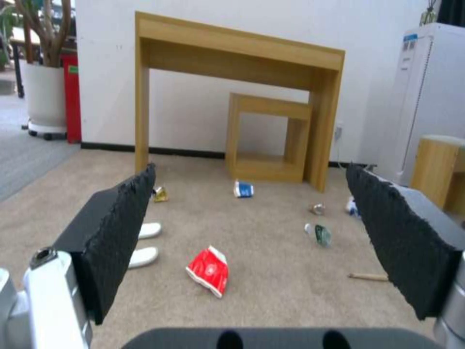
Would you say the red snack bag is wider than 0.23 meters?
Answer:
No.
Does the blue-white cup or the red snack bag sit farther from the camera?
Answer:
The blue-white cup.
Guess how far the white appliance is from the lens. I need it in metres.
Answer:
Approximately 1.80 meters.
